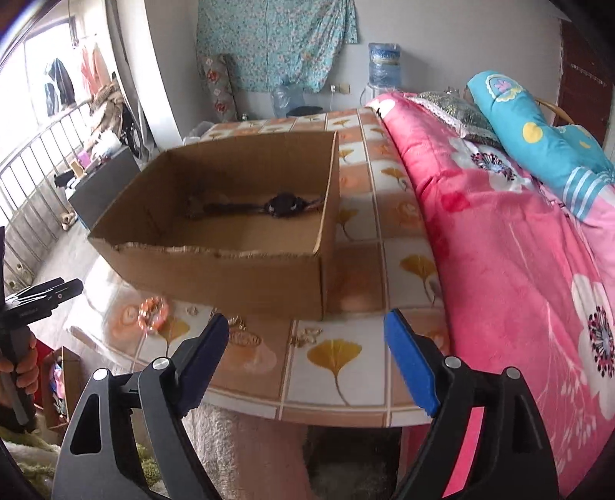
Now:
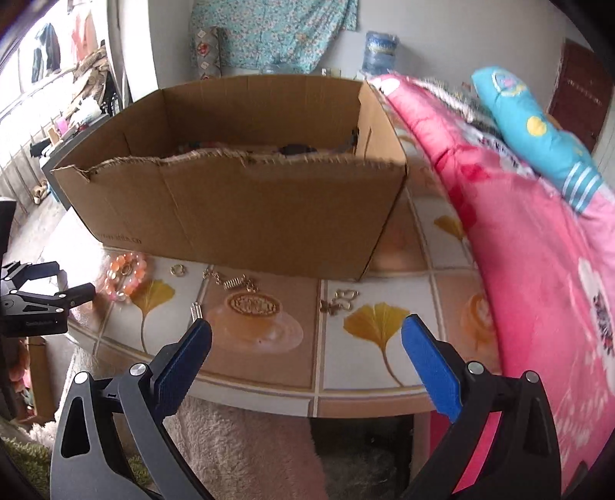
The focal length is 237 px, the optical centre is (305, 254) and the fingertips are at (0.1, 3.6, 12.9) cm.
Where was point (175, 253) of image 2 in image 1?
[188, 298]
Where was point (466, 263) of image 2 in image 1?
[425, 302]
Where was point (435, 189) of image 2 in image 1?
[408, 227]
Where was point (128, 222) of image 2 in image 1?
[150, 278]
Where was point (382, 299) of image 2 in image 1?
[340, 335]
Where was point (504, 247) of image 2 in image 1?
[472, 281]
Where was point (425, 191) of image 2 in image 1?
[397, 231]
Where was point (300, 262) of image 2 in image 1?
[273, 309]
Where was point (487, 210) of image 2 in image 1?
[461, 242]
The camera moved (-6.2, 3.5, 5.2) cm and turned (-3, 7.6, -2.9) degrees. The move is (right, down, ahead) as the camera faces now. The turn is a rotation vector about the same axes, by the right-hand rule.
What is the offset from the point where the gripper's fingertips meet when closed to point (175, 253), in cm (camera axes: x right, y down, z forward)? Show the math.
Same point in image 1: (188, 298)
Lens distortion: too large to triangulate
Depth by eye ~ 19.4 cm
Right of the camera ~ -11.9 cm
Down from the camera ~ -0.1 cm
From the fingertips = (right, down, depth) - fingertips = (-11.9, -0.1, 19.4) - (0.1, 3.6, 12.9) = (-12.0, -3.7, 6.5) cm
Is that point where the fingertips would close? no
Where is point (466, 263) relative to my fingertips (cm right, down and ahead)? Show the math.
Same point in image 1: (425, 302)
Lens distortion: too large to triangulate
Depth by eye ~ 19.3 cm
Right of the camera ~ 15.7 cm
Down from the camera ~ 0.9 cm
From the fingertips = (right, down, depth) - fingertips = (15.7, 0.9, 19.3) - (0.1, 3.6, 12.9) = (15.6, -2.7, 6.4) cm
Is that point where the fingertips would close? no
